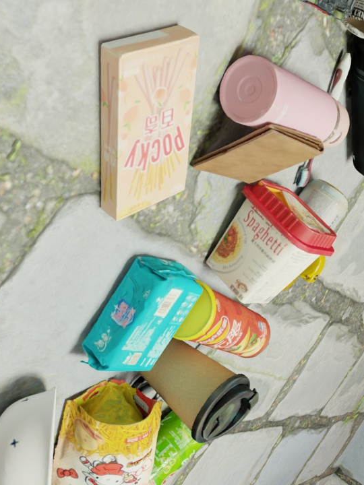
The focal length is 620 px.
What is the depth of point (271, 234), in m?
0.70
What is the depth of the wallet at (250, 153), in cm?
65.1
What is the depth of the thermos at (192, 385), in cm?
73.7
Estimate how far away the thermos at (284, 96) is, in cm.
67.0
